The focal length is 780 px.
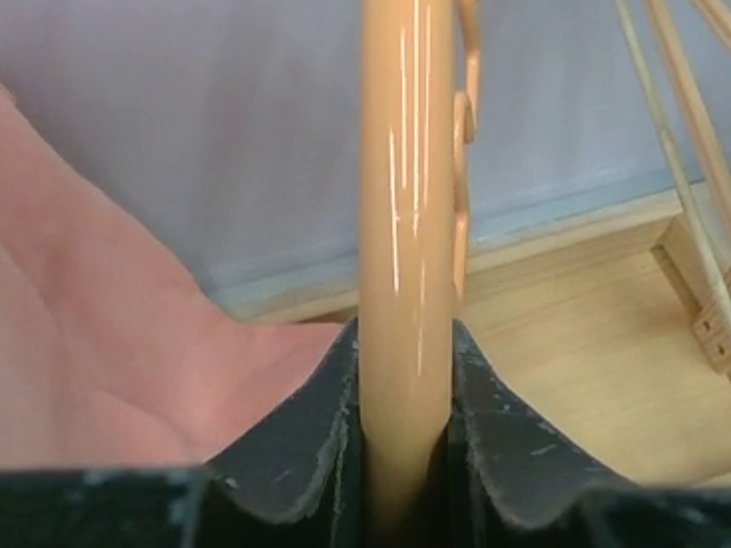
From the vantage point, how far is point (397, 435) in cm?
9.2

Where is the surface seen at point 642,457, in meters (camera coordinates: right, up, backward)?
(0.205, -0.136, -0.572)

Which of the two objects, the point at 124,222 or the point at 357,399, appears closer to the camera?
the point at 357,399

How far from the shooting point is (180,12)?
0.493 metres

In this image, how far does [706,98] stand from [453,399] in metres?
0.685

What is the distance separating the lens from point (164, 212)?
0.621m

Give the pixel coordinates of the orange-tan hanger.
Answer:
(407,98)

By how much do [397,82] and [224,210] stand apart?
0.557 meters

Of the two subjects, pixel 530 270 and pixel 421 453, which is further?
pixel 530 270

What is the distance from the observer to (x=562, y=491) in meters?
0.073

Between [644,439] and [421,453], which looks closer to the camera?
[421,453]

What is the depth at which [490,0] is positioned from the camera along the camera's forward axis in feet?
1.797

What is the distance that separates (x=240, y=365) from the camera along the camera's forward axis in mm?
563

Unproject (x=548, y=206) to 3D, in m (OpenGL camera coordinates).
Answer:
(0.174, 0.064, -0.729)

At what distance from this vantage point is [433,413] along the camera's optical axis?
0.093 m

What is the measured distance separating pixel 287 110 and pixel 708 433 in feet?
1.305

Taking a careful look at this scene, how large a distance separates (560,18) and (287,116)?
0.220 meters

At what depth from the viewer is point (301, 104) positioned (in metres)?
0.575
